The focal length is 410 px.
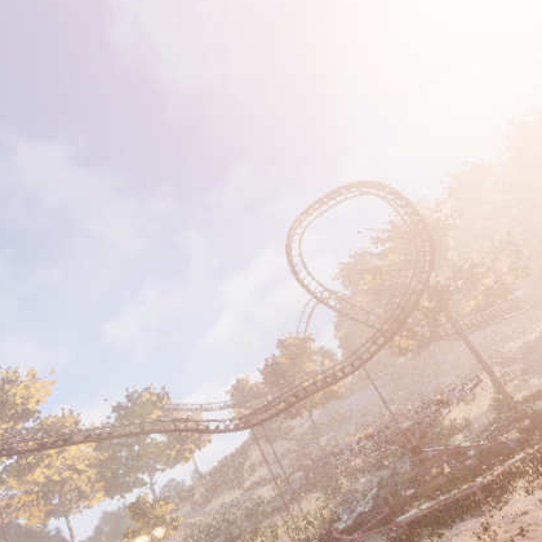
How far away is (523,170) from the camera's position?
6291cm

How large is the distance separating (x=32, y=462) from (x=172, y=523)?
26.0 meters

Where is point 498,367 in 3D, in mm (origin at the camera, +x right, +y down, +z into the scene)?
(26805, 11506, 48580)

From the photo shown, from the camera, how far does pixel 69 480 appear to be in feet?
191

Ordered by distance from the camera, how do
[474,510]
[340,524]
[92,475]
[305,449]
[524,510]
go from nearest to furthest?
1. [524,510]
2. [474,510]
3. [340,524]
4. [305,449]
5. [92,475]

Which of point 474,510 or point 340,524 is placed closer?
point 474,510

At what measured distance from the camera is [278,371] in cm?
5333

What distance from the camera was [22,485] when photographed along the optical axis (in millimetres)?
61949

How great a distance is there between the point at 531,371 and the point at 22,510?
223 ft

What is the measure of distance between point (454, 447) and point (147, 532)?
33076 mm

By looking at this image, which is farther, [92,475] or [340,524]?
[92,475]

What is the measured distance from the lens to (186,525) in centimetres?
5380

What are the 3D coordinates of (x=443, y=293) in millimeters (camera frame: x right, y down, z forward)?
(15891, 2233, 38356)

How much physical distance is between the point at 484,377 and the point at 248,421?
98.8ft

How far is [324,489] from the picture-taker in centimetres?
3918

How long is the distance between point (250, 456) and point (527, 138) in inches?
2661

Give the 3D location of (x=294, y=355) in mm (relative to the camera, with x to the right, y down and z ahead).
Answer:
(3124, 11365, 54147)

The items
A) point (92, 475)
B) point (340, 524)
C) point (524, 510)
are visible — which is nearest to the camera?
point (524, 510)

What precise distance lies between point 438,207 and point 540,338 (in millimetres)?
21496

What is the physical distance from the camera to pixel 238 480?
63570 mm

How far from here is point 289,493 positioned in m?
44.6

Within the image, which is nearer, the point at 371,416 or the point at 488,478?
the point at 488,478

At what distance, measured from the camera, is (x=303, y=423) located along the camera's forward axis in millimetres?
75383
